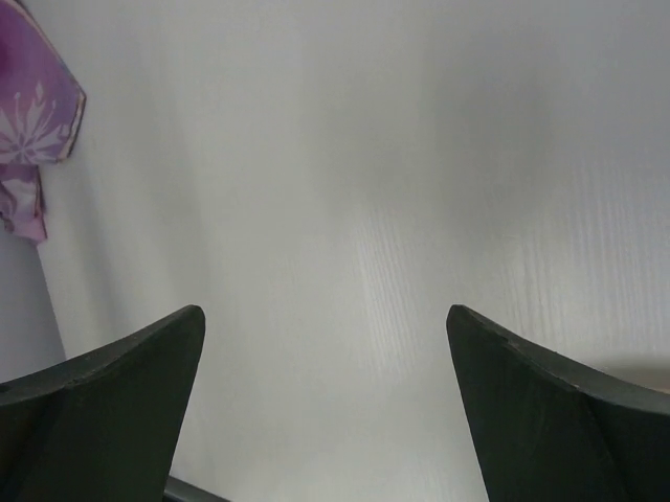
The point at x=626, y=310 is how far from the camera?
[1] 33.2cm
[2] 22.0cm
2

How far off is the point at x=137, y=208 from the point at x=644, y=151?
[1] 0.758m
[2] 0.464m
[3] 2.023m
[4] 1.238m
2

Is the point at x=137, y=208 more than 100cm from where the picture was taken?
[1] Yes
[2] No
2

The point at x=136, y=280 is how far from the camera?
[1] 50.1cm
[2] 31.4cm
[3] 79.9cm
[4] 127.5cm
1

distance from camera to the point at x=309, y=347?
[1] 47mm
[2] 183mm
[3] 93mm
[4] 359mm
4

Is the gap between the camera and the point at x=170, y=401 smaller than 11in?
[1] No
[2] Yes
2

